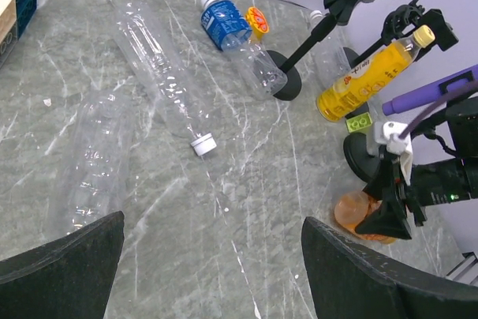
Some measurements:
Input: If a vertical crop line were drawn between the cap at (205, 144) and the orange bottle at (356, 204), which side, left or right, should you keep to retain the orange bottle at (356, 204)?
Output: right
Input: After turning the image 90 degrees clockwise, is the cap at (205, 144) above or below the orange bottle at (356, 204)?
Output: above
